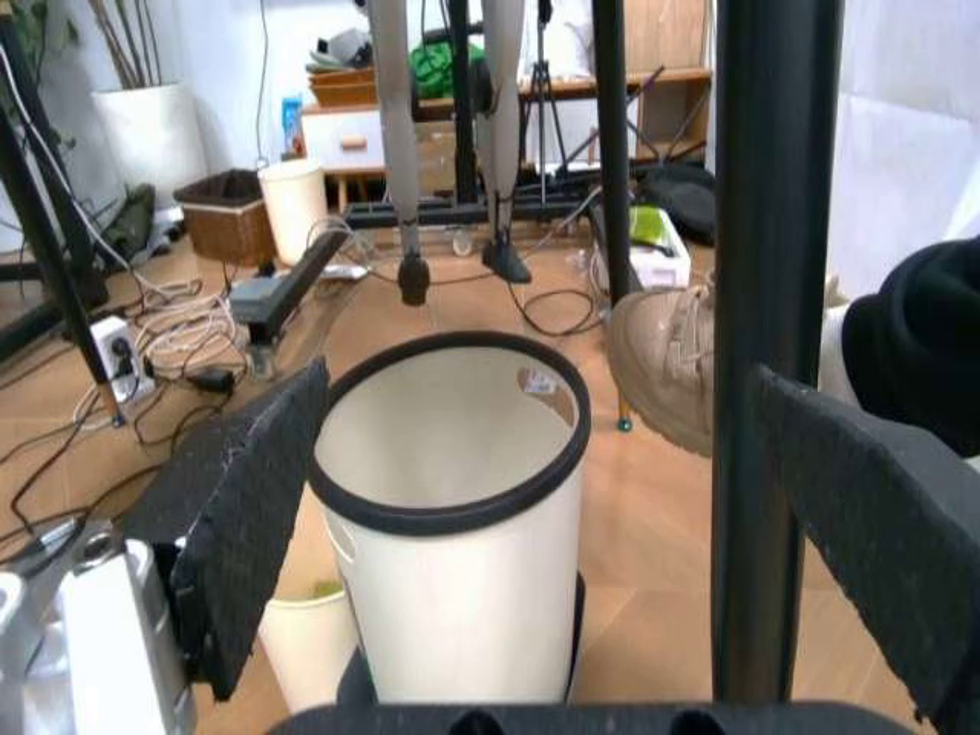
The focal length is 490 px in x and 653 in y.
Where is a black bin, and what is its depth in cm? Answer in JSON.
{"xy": [452, 512], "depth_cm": 31.3}
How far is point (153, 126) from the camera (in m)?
2.195
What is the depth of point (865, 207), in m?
1.130
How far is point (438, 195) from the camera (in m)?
2.114
